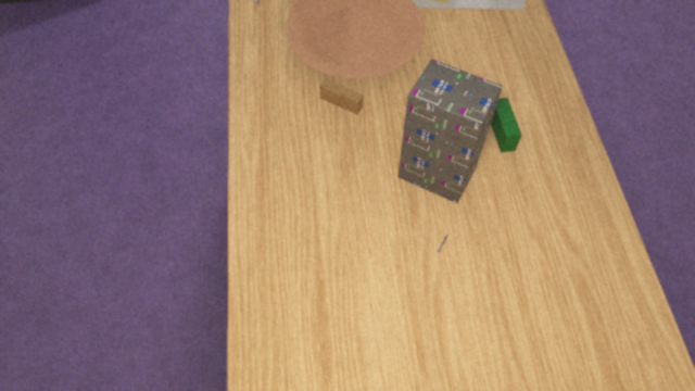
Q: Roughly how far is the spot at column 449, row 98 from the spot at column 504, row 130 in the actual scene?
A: 181 mm
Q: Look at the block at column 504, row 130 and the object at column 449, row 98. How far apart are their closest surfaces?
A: 48 mm
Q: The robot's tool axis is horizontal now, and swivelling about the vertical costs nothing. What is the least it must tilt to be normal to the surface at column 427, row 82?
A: 90°
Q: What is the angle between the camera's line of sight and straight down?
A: 32°
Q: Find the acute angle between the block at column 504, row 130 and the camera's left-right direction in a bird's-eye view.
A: 81°
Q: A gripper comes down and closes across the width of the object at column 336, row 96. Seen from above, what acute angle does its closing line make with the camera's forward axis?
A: 30°
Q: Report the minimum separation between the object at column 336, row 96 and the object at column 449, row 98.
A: 103 mm
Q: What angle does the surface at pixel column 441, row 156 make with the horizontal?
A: 90°
